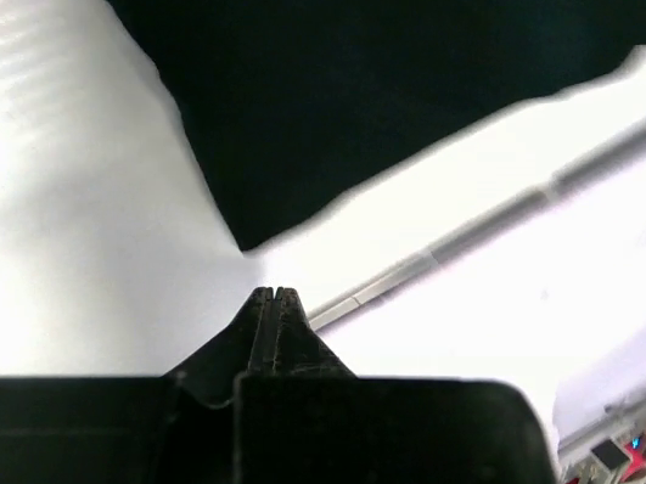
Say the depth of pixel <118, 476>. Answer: about 31 millimeters
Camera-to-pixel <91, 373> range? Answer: about 161 millimeters
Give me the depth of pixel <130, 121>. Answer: about 118 millimeters
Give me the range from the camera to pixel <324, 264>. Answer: about 183 millimeters
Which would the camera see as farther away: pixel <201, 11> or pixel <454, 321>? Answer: pixel <454, 321>
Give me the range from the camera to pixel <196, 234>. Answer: about 148 millimeters
